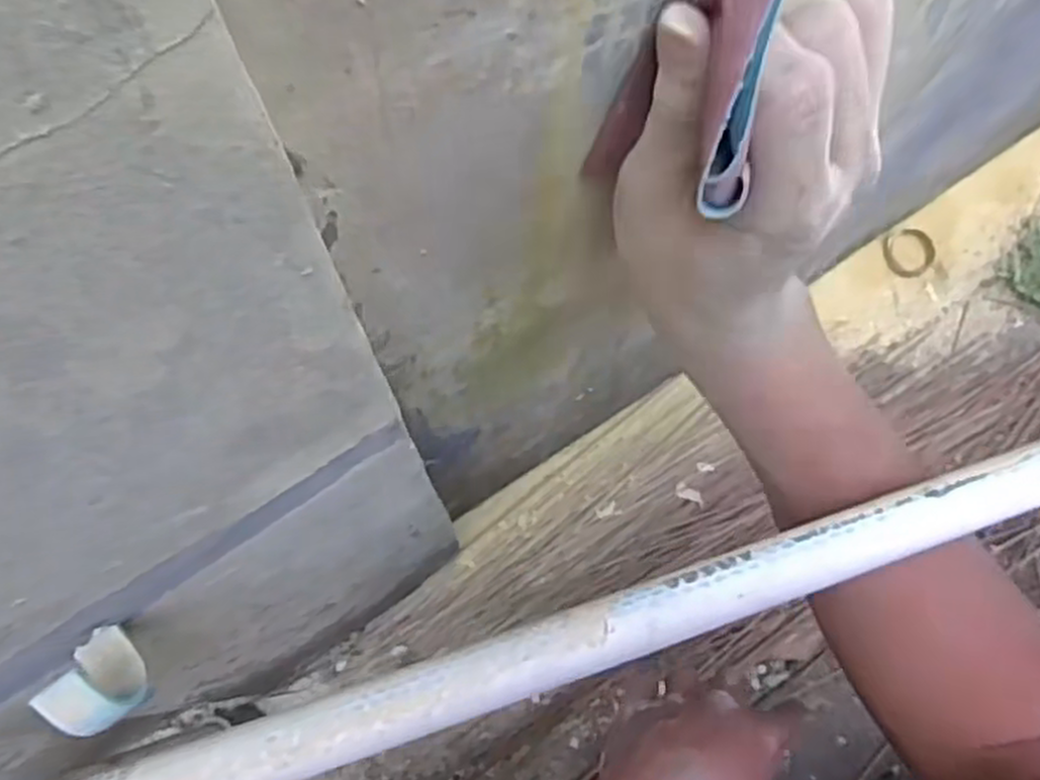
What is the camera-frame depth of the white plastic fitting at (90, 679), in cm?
25.5
